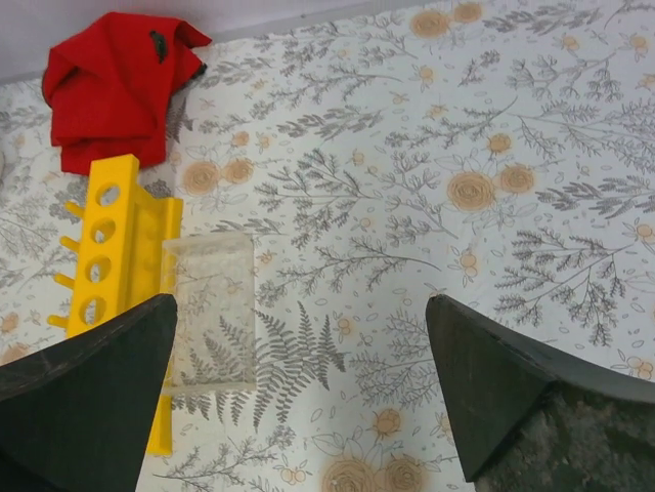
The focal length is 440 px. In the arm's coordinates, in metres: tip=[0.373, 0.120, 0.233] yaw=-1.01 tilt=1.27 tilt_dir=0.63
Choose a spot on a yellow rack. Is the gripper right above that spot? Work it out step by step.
Yellow rack: pixel (131, 220)
Going straight down, the gripper lands at: (362, 380)
Offset right in the picture ≈ -0.168 m
Offset up in the picture ≈ 0.115 m
Picture right, in the arm's axes = (cos(yaw), sin(yaw)) = (cos(-1.01), sin(-1.01)) = (0.532, -0.847)
Picture up, in the arm's axes = (-sin(yaw), cos(yaw)) = (0.847, 0.532)
Move = offset right * picture right + offset up * picture up = -0.168 * (0.532, -0.847) + 0.115 * (0.847, 0.532) = (0.008, 0.203) m
Goal = tip + move = (0.373, 0.120) + (0.008, 0.203) = (0.381, 0.323) m
Length of the move = sqrt(0.008^2 + 0.203^2) = 0.203 m
Lined up (within 0.02 m)? 0.203 >= 0.02, so no
